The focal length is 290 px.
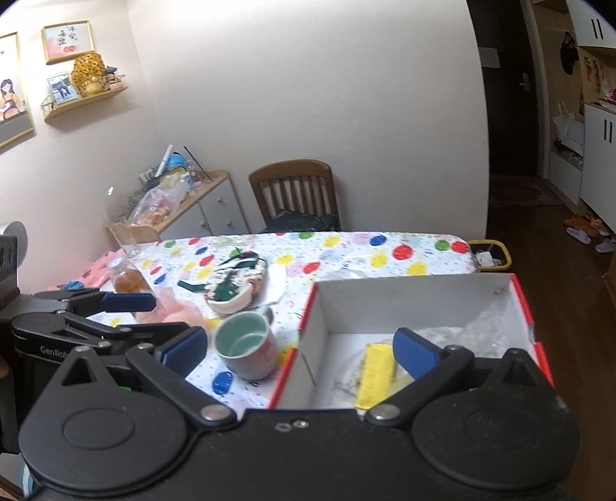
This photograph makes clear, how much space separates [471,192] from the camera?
1125 millimetres

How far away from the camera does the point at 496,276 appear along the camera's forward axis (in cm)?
30.4

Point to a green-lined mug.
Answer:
(246, 349)

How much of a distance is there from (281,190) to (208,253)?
72.1 cm

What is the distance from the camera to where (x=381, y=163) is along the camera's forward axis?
1.186m

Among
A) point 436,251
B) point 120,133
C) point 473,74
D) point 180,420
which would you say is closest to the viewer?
point 180,420

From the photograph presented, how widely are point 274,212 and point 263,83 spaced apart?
661 millimetres

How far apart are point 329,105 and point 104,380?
1.263 m

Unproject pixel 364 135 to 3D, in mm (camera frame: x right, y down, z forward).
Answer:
(268, -550, 1132)

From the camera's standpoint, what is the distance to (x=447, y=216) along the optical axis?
1233 millimetres

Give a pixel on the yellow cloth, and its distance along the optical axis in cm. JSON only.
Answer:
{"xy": [375, 380], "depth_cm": 32.1}

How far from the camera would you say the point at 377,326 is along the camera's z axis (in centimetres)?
40.4

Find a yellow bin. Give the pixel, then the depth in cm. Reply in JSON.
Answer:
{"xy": [491, 254], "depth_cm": 118.7}

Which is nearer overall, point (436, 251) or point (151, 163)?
point (436, 251)

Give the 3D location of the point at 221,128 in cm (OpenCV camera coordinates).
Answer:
(-40.0, -67.0, 127.6)

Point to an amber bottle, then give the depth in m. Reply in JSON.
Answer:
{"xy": [129, 279], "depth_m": 0.452}

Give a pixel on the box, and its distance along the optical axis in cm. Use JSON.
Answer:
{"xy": [404, 301], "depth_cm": 36.6}

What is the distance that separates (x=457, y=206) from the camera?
3.905 ft

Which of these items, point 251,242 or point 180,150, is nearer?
point 251,242

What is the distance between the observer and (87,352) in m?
0.072

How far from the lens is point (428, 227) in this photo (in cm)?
129.8

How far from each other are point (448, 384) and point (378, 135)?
1232 millimetres

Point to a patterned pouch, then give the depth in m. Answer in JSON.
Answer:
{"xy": [235, 287], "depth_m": 0.560}
